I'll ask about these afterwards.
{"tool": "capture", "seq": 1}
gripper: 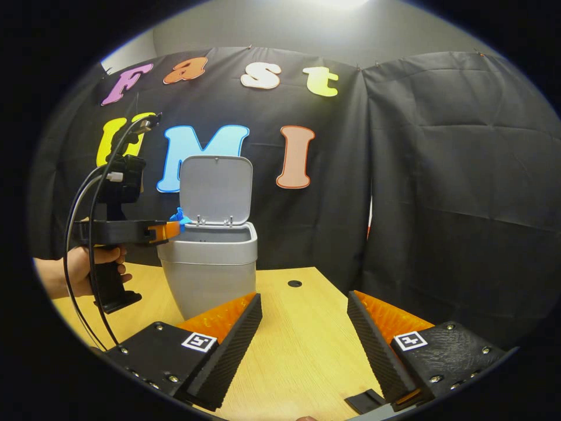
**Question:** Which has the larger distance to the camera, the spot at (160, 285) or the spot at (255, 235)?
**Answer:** The spot at (160, 285)

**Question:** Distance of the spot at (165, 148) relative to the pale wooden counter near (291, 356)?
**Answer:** 857 millimeters

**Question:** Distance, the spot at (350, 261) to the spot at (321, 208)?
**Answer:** 328 millimeters

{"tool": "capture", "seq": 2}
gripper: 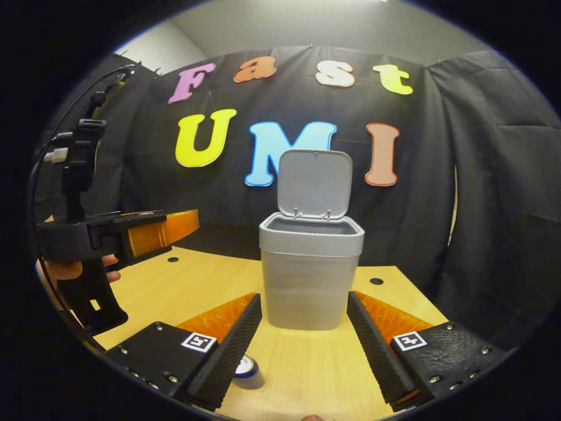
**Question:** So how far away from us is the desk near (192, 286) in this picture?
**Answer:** 512 millimeters

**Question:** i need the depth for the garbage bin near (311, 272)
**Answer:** 327 millimeters

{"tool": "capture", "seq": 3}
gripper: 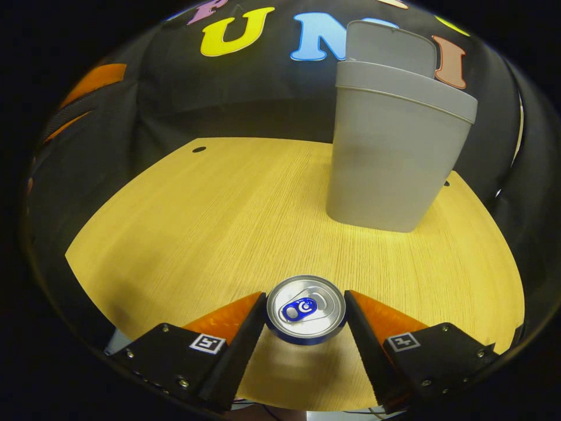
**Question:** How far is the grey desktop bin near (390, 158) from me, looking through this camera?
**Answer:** 210 millimeters

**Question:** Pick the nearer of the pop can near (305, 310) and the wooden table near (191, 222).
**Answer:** The pop can

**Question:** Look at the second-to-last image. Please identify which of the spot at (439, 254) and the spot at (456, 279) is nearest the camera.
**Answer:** The spot at (456, 279)

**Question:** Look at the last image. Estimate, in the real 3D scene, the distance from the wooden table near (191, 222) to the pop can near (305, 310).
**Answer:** 288 millimeters

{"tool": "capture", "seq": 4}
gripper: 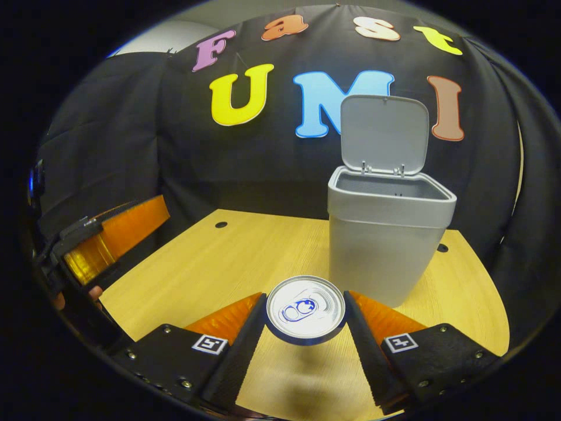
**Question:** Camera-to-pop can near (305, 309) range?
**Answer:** 116 millimeters

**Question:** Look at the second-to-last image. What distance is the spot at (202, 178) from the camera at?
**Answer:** 461 millimeters

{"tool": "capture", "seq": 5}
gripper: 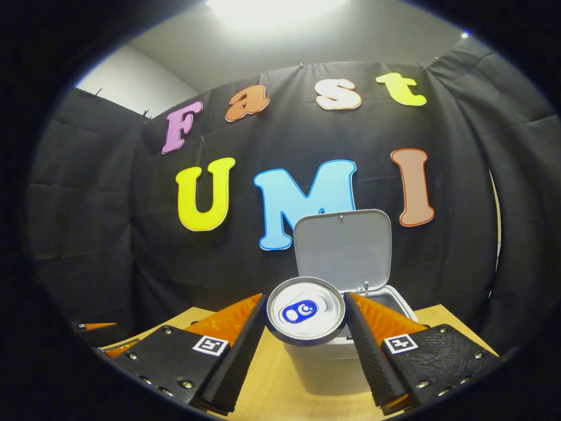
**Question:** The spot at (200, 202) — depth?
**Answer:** 689 millimeters

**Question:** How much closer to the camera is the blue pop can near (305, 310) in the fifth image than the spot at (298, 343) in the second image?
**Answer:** 187 millimeters

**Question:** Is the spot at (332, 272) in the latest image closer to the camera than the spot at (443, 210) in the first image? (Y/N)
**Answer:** Y

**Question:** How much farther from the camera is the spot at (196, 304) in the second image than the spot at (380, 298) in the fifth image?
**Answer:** 104 millimeters

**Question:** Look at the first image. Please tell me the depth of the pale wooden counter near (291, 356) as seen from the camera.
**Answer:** 276 millimeters

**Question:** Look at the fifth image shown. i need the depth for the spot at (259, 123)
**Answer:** 664 millimeters

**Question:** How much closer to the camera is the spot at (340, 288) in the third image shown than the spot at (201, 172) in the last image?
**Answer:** 488 millimeters

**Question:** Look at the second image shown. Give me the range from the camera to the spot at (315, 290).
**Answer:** 332 millimeters

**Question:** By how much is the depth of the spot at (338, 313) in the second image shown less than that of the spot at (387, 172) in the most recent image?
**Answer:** 191 millimeters

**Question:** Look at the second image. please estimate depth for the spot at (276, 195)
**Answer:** 734 millimeters

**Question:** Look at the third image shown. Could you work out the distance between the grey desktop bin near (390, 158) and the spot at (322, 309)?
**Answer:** 223 millimeters

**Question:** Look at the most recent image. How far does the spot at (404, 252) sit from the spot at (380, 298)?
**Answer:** 304 millimeters

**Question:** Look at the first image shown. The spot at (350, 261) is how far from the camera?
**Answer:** 823 millimeters

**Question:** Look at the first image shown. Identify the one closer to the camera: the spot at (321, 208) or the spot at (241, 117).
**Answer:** The spot at (241, 117)

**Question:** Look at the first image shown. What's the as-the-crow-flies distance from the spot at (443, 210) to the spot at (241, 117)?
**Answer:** 863 millimeters

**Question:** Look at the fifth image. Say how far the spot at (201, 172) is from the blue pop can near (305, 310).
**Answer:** 726 millimeters

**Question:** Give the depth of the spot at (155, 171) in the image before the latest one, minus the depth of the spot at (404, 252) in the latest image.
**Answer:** 291 millimeters

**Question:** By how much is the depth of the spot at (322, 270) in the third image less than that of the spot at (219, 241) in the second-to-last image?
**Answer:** 381 millimeters

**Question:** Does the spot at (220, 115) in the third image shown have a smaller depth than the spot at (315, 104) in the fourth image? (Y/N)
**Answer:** N

